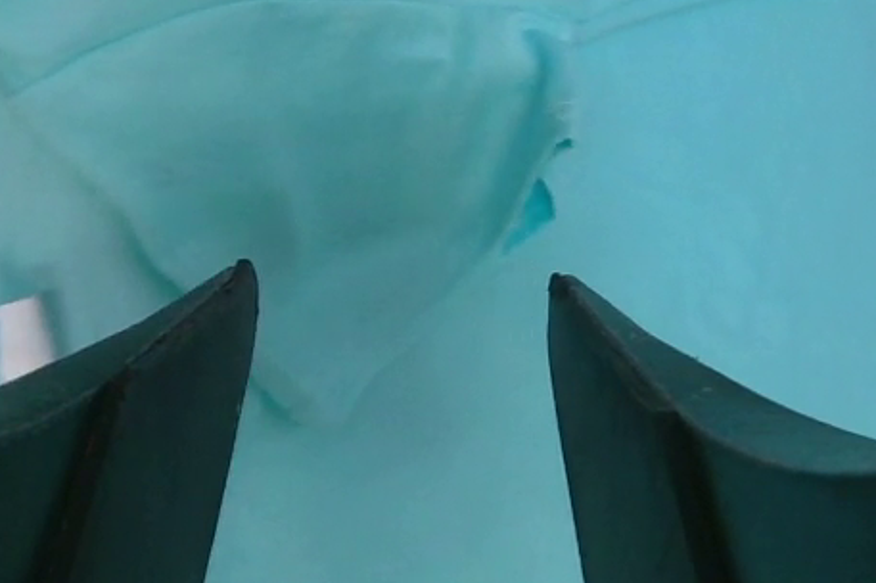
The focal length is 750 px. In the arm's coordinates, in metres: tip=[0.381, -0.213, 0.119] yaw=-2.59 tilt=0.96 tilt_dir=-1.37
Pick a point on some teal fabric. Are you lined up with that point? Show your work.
Teal fabric: at (137, 60)
Going straight down, the gripper lands at: (276, 252)
Error right in the image ≈ -0.045 m
Error up in the image ≈ 0.053 m
Image right, in the arm's axes = (cos(yaw), sin(yaw)) = (cos(-2.59), sin(-2.59)) = (-0.852, -0.524)
Image up, in the arm's axes = (-sin(yaw), cos(yaw)) = (0.524, -0.852)
Move = error right × image right + error up × image up = -0.045 × (-0.852, -0.524) + 0.053 × (0.524, -0.852) = (0.066, -0.022) m
New position = tip + move = (0.381, -0.213) + (0.066, -0.022) = (0.447, -0.235) m
Length of the move = √(0.066² + (-0.022)²) = 0.070 m
Lined up (within 0.02 m)? 0.070 ≥ 0.02, so no
